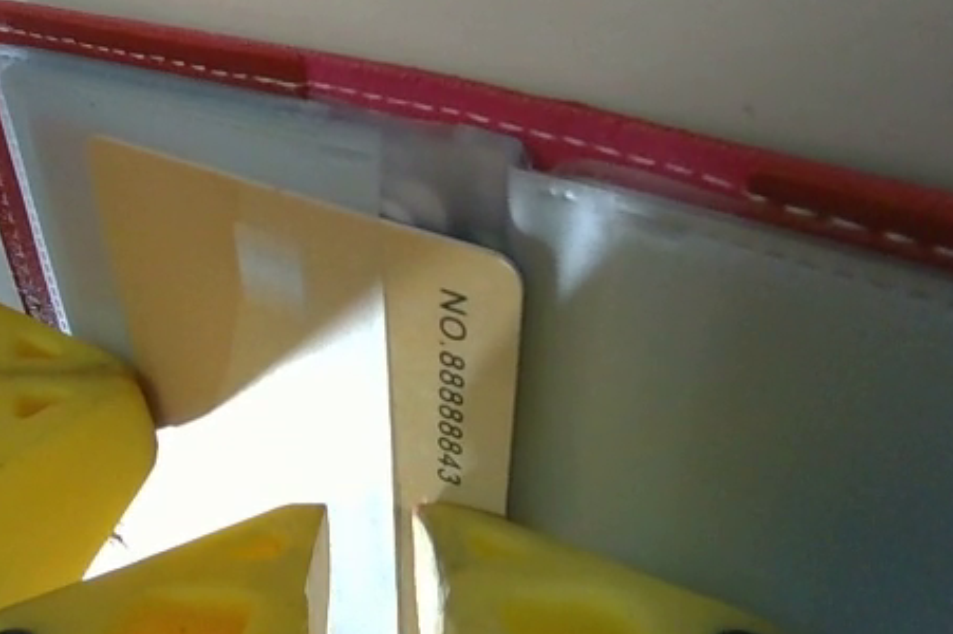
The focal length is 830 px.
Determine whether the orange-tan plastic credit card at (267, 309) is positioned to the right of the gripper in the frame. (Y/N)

N

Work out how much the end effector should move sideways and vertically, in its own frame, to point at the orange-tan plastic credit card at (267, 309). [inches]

left by 0.5, up by 1.0

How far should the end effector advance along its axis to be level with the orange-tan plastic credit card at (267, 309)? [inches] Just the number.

0.4

